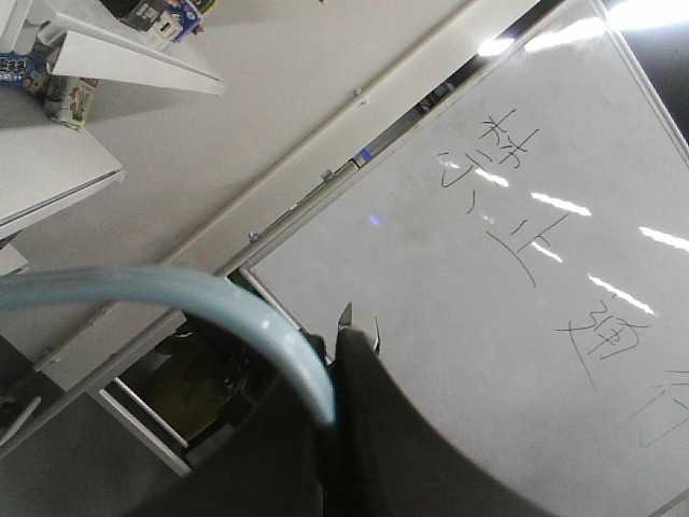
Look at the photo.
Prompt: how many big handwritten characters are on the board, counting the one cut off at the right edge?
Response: Four characters

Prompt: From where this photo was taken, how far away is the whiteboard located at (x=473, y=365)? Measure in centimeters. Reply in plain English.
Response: I'd say 110.9 centimetres.

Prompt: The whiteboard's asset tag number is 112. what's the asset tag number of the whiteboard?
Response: The whiteboard's asset tag number is 112.

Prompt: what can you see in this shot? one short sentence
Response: A whiteboard with writing on it, white shelving with small packages, and a light blue curved tube up close.

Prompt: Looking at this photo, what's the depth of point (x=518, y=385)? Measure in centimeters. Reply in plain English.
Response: Somewhere near 111.6 centimetres.

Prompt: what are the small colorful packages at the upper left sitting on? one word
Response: Shelf

